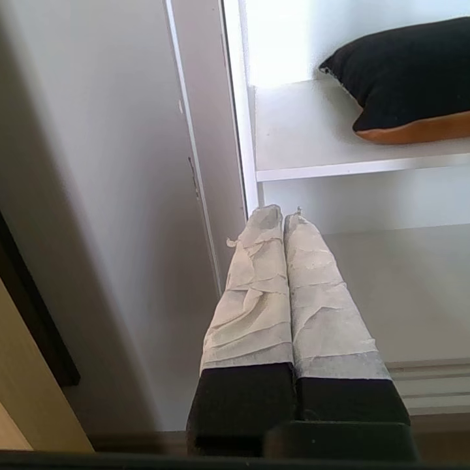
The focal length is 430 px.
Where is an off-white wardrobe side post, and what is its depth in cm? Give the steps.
Pixel: (204, 162)
Edge pixels: (195, 143), (236, 137)
Span in the image = sqrt((236 - 195)^2 + (143 - 137)^2) = 41 px
Real span ≈ 3.8 cm
Distance from the camera = focal length * real span / span in the image = 430 * 3.8 / 41 = 39.9 cm
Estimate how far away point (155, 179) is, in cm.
41.8
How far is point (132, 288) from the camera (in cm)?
51.3
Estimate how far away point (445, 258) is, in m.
1.042
